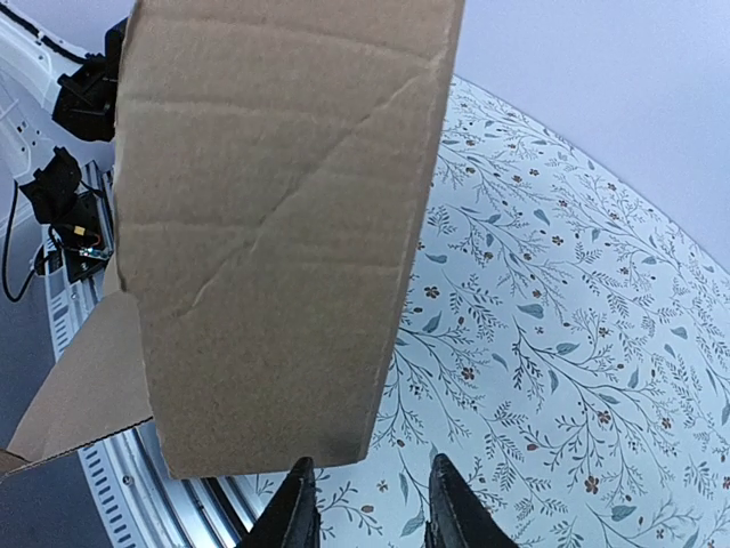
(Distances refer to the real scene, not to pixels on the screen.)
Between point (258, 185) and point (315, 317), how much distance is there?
32mm

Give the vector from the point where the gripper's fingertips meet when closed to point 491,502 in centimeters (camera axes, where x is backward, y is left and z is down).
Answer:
(-21.1, -11.4, 16.1)

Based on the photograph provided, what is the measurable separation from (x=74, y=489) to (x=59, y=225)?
35.6cm

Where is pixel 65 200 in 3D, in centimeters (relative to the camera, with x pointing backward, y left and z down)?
(-42.4, 42.0, -10.0)

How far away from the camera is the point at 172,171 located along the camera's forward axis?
0.064 metres

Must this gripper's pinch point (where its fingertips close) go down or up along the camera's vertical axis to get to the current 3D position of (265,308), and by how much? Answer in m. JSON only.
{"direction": "up", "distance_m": 0.045}

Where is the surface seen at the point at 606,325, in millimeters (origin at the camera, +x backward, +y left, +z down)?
(-408, -291, 66)

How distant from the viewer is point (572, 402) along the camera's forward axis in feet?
1.173

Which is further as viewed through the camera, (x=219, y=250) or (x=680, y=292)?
(x=680, y=292)

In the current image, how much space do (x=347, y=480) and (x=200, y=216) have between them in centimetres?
32.5

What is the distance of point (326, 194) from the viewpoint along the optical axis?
0.247ft

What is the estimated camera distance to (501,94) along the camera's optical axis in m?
0.699

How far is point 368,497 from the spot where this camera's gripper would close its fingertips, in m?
0.268

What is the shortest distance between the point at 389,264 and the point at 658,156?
0.640m

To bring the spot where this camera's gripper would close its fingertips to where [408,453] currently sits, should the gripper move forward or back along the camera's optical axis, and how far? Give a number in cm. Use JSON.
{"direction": "forward", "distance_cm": 24.5}

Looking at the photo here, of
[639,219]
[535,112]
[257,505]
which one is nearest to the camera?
[257,505]

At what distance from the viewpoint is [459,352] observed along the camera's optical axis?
39.7 centimetres

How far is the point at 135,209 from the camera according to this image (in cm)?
6.5

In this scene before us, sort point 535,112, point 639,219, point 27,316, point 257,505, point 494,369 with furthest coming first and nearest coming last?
point 535,112, point 639,219, point 27,316, point 494,369, point 257,505

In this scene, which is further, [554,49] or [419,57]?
[554,49]

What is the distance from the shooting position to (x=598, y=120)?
551 millimetres

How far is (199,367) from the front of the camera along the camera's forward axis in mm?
81

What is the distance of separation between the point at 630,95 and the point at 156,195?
0.670 meters

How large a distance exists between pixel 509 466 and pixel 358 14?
37.8 centimetres

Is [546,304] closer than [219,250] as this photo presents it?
No

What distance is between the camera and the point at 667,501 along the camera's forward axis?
0.911 ft

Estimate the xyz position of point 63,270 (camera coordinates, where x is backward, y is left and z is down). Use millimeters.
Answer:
(-467, 460, -3)
